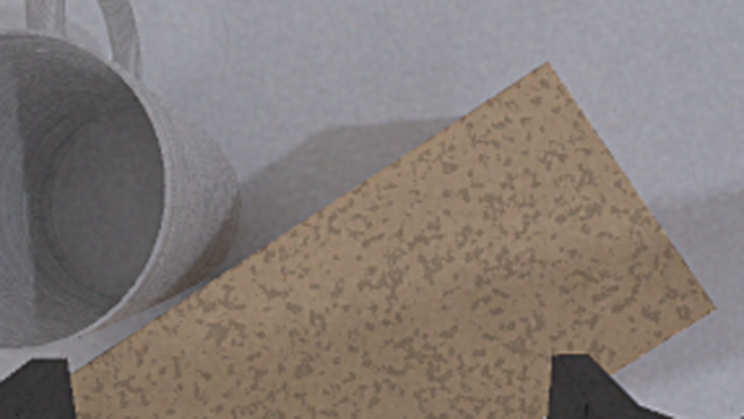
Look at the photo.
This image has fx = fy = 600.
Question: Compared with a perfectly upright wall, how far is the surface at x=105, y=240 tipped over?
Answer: 90°.

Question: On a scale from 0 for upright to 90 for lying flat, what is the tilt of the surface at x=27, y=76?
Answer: 3°.

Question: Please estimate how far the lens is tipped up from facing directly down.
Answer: 4°.

